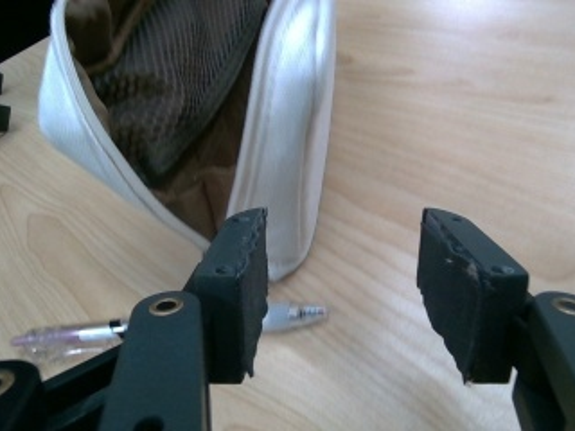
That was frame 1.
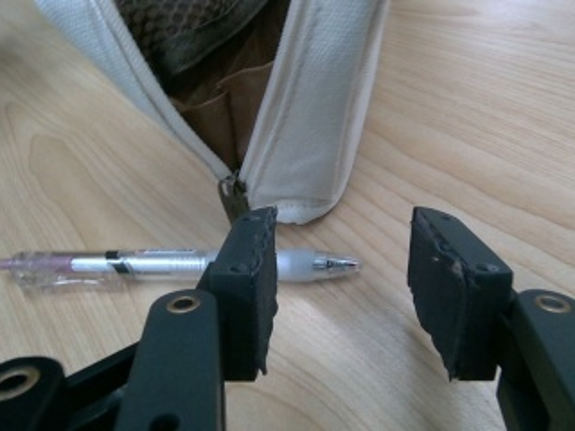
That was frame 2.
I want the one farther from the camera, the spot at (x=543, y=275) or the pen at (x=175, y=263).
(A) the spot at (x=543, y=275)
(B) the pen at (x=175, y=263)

(B)

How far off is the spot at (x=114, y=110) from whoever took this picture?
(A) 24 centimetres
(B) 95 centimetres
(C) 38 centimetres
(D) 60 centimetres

(A)

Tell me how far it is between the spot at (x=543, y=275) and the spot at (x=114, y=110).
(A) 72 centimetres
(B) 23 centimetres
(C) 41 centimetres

(B)

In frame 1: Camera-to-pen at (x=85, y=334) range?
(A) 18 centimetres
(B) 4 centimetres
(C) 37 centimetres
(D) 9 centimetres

(A)

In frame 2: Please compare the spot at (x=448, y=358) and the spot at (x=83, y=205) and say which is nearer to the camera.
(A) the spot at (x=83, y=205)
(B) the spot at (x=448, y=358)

(B)

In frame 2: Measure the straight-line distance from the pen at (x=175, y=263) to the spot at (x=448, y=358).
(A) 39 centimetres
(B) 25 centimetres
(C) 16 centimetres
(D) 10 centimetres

(D)

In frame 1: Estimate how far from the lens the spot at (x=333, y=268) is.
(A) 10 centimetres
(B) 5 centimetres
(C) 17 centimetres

(C)

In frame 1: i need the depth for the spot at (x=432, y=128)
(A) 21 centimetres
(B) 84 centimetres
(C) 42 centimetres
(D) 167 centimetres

(A)

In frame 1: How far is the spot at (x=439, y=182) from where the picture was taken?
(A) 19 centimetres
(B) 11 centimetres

(A)

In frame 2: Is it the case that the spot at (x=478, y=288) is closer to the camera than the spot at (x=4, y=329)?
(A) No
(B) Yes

(B)

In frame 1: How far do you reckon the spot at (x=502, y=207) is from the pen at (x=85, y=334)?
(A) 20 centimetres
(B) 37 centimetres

(A)

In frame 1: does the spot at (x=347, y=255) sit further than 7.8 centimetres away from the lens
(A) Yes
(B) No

(A)

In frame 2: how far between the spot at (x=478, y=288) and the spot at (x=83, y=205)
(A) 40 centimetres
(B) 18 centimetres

(B)

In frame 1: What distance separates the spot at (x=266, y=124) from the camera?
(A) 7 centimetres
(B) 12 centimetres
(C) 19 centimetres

(B)

